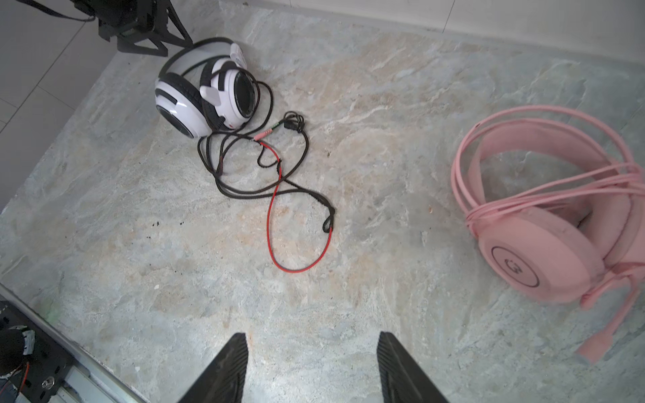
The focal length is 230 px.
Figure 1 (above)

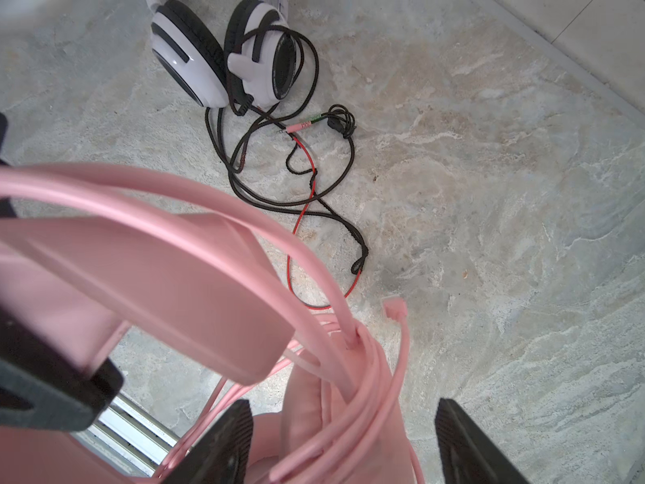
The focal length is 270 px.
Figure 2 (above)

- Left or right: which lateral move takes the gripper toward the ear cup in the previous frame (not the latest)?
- Right.
